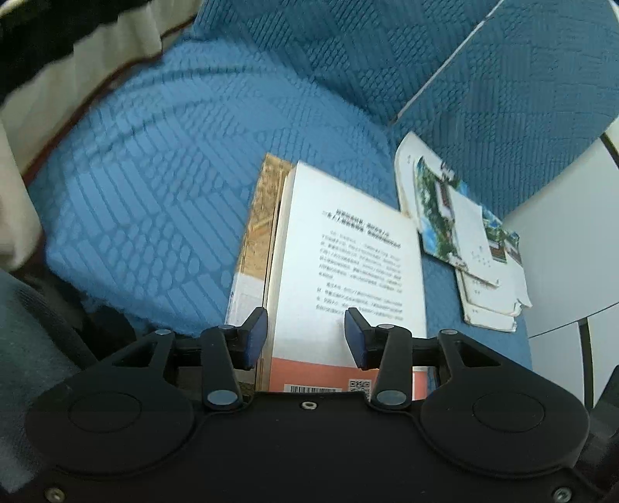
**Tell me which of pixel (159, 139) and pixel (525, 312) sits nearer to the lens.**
pixel (159, 139)

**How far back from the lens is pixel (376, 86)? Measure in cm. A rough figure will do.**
42

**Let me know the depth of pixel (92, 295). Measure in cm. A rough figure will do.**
16

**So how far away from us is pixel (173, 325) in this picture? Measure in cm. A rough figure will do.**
19

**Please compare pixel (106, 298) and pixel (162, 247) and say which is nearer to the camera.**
pixel (106, 298)

